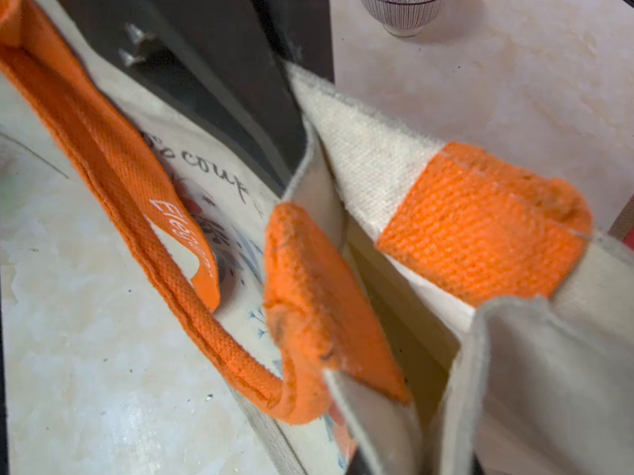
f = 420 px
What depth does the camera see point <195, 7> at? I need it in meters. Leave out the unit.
0.088

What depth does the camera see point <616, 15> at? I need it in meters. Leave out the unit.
0.437

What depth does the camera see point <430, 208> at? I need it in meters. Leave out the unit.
0.092

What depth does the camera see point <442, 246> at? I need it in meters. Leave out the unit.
0.093

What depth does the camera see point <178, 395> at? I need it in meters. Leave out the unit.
0.321

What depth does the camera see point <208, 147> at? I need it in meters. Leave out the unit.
0.140

